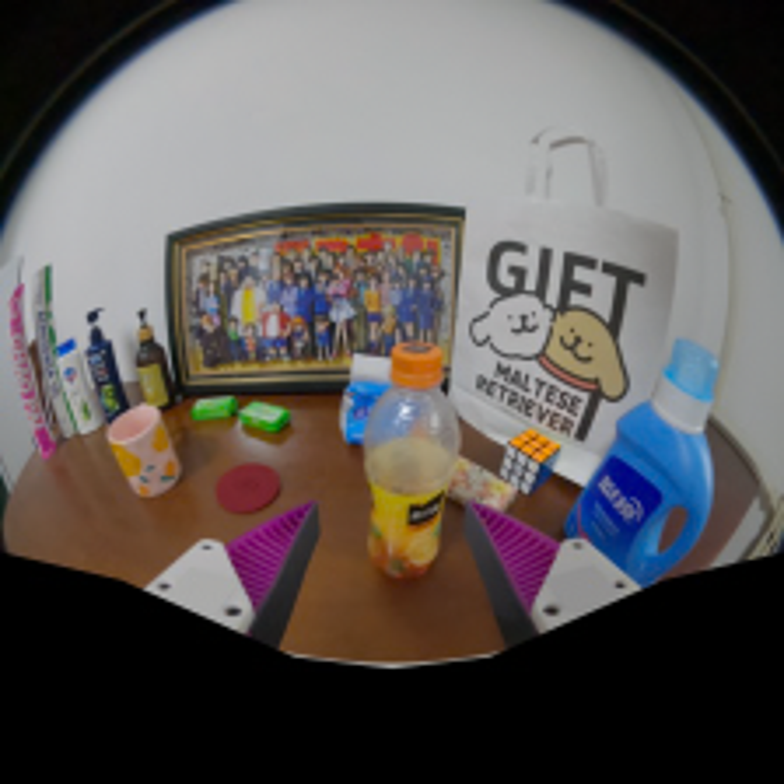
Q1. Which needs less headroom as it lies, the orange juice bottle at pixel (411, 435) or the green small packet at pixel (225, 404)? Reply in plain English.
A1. The green small packet is less tall.

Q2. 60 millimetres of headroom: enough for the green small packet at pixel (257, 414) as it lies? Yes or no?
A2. Yes.

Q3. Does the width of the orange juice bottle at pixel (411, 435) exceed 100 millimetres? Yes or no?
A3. No.

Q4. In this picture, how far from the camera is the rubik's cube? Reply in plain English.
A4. The camera is 334 millimetres from the rubik's cube.

